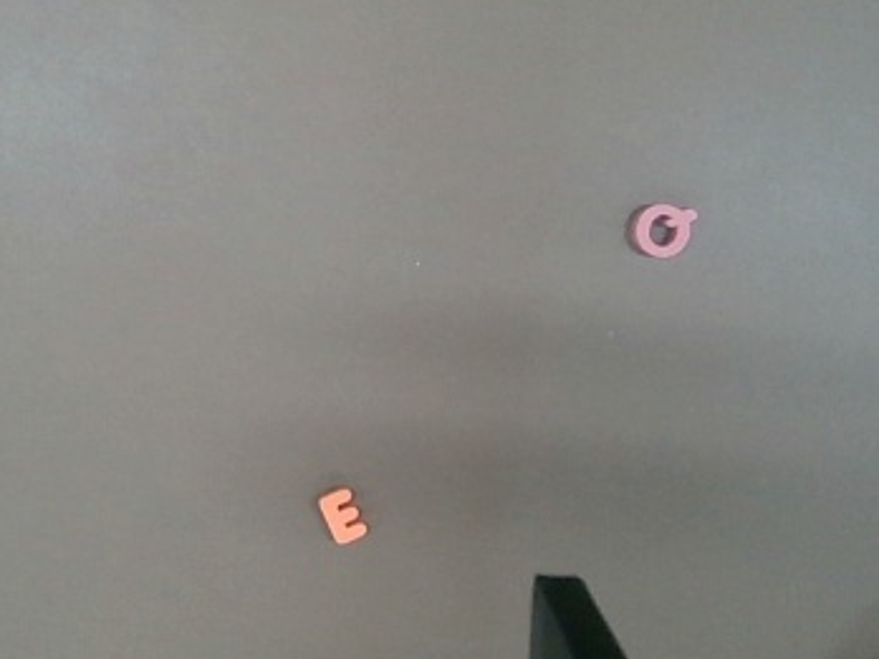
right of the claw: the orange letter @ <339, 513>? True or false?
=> true
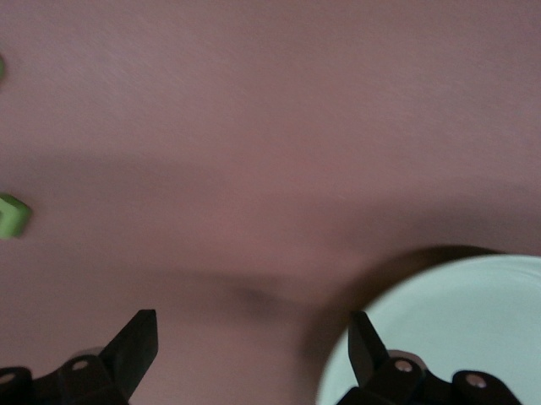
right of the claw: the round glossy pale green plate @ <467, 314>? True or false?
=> true
